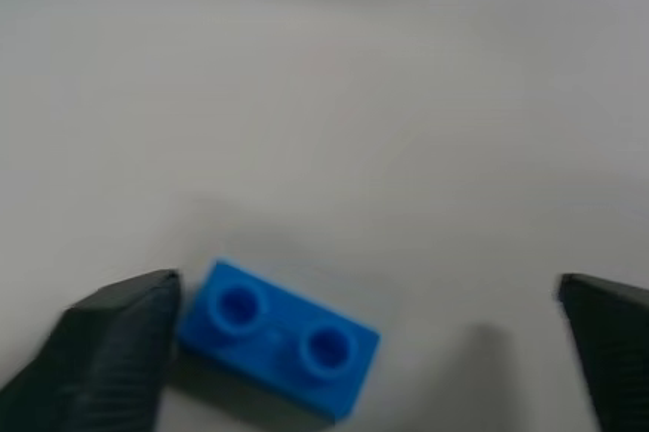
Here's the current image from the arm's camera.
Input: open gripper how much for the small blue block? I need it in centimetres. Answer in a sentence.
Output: The physical width of the small blue block comes out to 1.6 cm.
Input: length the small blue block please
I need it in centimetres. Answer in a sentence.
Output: The longest measurement of the small blue block is around 3.1 cm.
